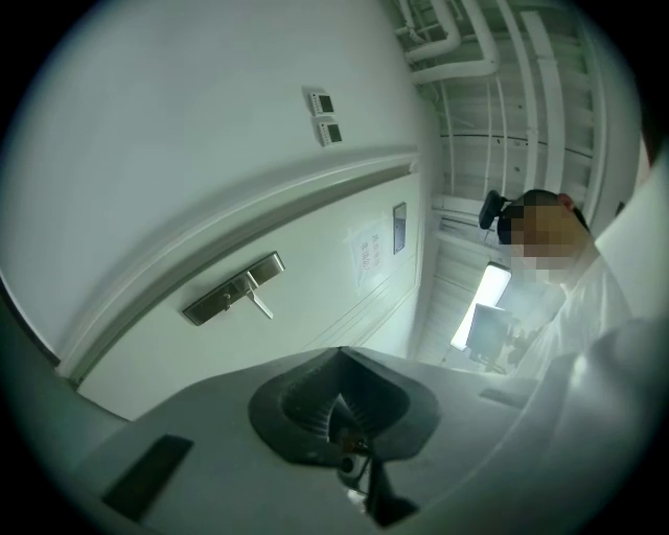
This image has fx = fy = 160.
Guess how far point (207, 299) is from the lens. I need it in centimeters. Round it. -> About 42cm
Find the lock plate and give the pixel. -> (232, 287)
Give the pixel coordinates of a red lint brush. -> Not visible
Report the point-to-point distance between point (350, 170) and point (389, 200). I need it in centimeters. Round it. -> About 30cm
